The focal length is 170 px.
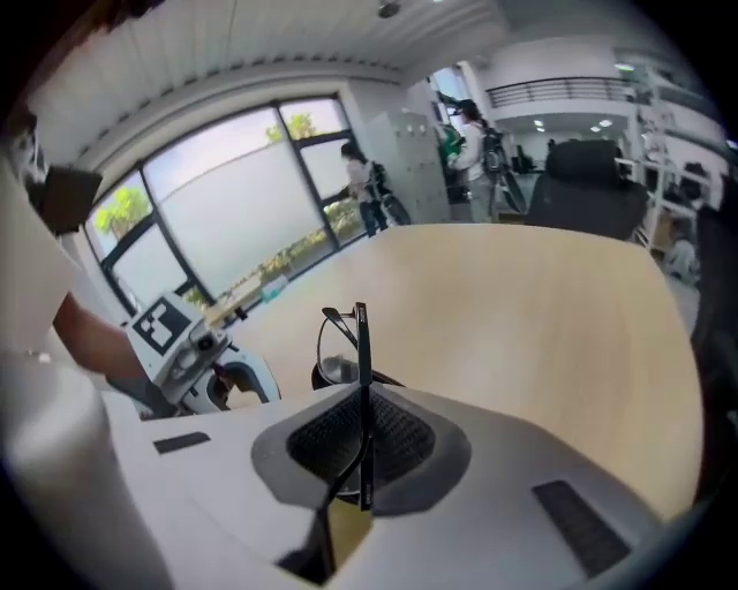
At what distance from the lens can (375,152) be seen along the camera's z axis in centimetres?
193.0

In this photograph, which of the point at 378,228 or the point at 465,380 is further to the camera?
the point at 378,228

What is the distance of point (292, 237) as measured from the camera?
6.854 feet

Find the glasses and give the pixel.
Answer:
(343,342)

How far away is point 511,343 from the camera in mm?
187

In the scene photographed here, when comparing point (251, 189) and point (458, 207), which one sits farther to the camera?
point (458, 207)

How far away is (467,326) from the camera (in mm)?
240

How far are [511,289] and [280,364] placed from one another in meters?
0.474

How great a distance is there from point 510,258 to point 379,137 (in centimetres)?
238.2

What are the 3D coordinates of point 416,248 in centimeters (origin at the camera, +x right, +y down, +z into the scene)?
(15.7, -15.7, 53.5)

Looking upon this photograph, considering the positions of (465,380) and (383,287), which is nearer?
(465,380)

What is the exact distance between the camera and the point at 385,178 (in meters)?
2.032

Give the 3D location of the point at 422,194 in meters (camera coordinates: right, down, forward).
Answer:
(0.746, -1.406, 2.111)

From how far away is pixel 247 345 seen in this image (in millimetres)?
468

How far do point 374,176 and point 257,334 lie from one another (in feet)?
7.334

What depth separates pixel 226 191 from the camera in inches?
57.77

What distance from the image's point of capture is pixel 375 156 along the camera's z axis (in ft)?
6.462

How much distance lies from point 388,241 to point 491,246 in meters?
0.396

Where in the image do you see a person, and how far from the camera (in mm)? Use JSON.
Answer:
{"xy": [369, 198], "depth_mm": 2060}
